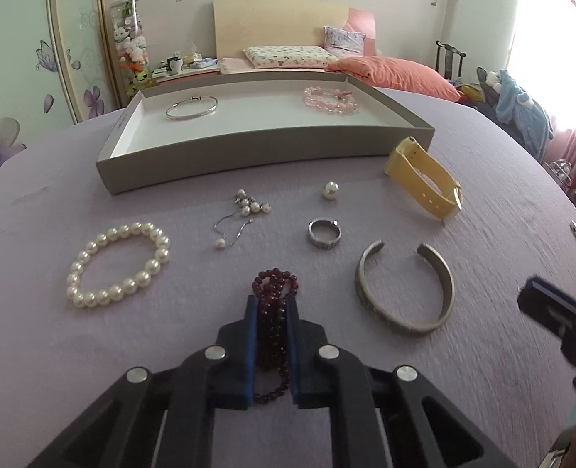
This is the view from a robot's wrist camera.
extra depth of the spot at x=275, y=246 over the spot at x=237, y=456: 3.1 in
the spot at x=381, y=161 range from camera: 9.2 in
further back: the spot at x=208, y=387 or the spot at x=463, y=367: the spot at x=463, y=367
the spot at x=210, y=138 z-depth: 6.9 in
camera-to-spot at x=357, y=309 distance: 5.2 in
